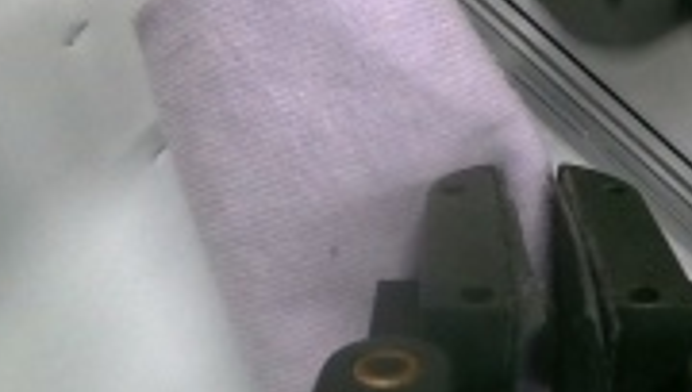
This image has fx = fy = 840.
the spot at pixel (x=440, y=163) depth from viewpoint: 90 mm
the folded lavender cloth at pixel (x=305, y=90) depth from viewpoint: 89 mm
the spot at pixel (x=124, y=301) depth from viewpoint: 129 mm
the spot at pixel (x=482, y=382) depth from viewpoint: 69 mm
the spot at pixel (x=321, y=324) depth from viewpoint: 94 mm
